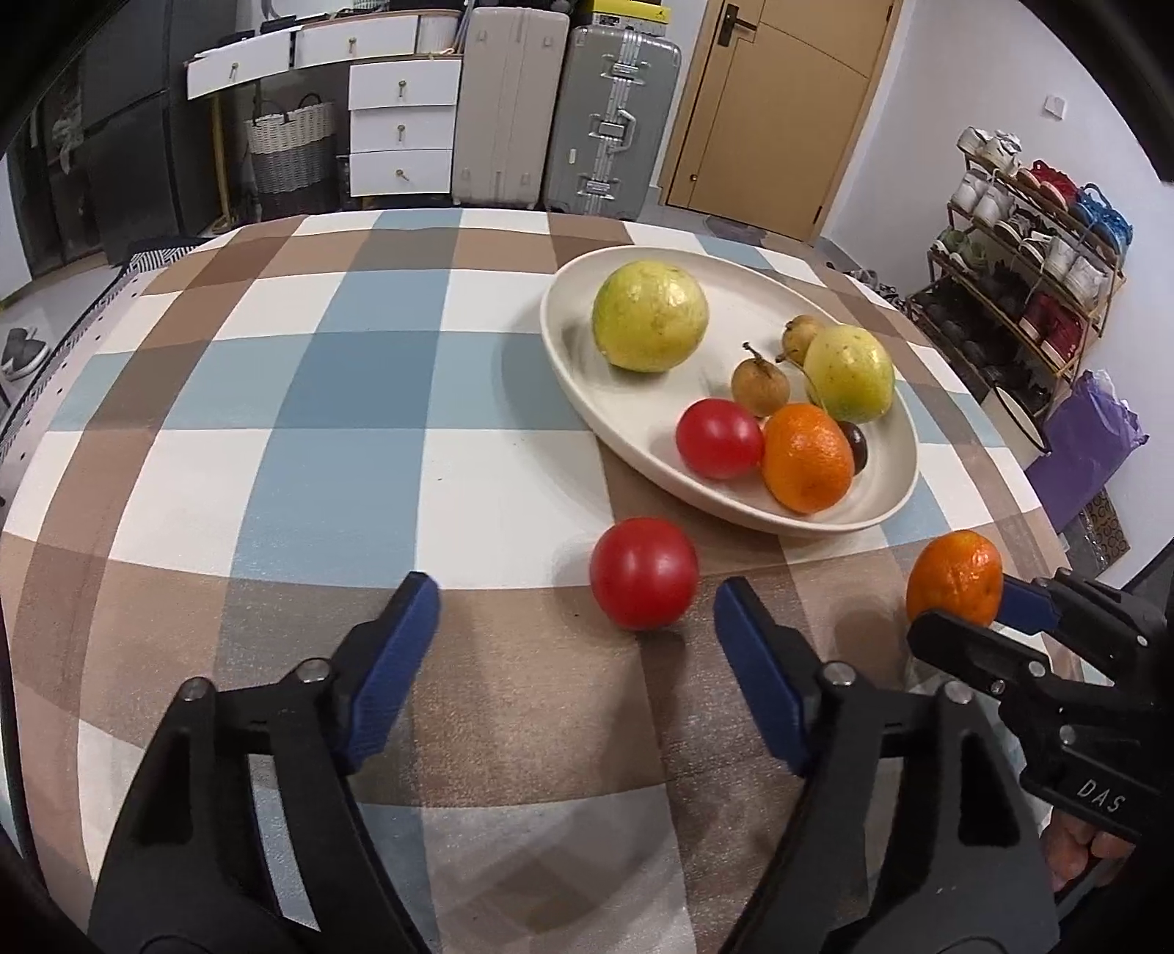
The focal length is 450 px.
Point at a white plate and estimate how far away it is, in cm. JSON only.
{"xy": [633, 412], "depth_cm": 18.4}
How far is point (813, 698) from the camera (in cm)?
6.4
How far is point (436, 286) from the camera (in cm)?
22.8
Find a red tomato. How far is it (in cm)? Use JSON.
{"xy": [646, 574], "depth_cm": 11.2}
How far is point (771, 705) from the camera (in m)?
0.072
